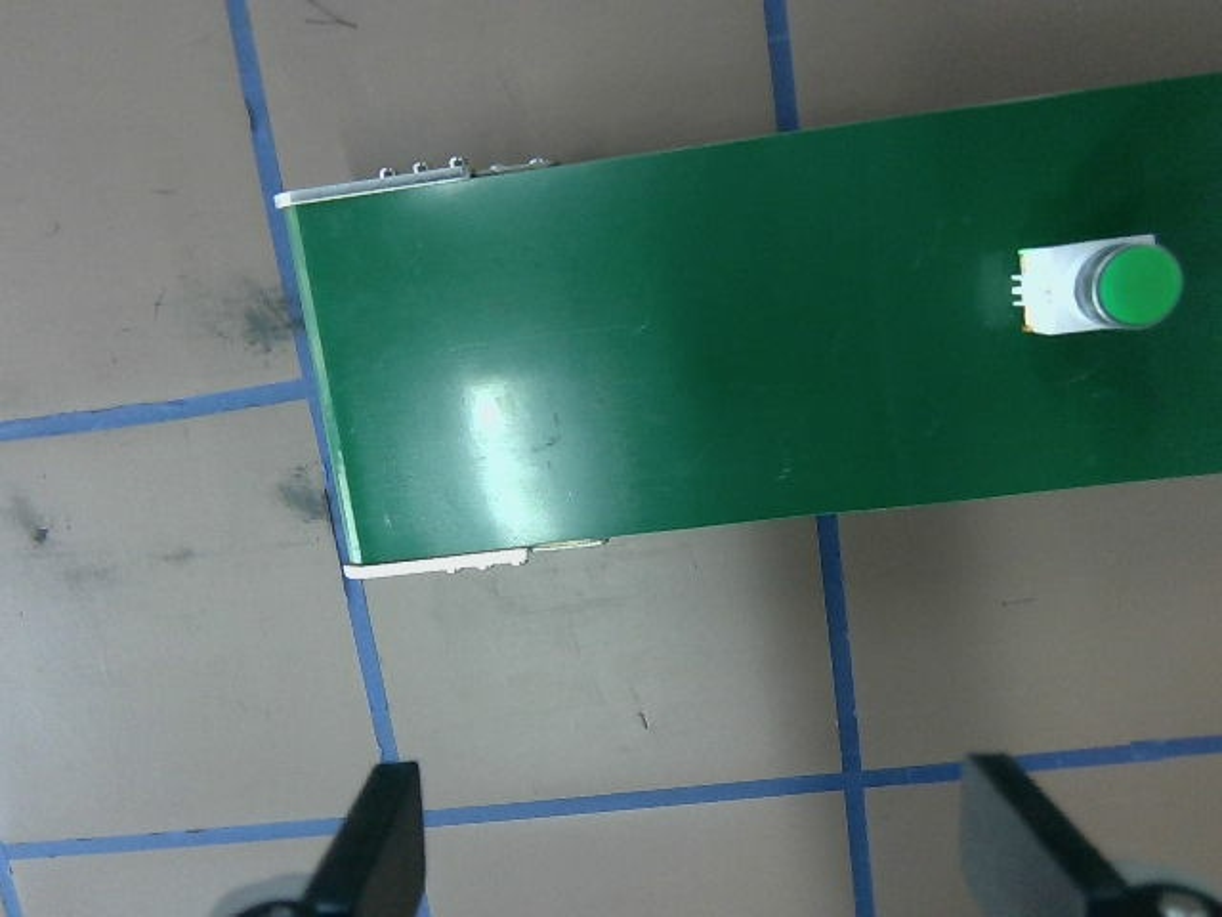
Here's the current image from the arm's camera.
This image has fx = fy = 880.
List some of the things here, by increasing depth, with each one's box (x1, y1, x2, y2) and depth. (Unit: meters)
1. green push button: [1096, 245, 1184, 327], 0.289 m
2. green conveyor belt: [286, 76, 1222, 565], 0.349 m

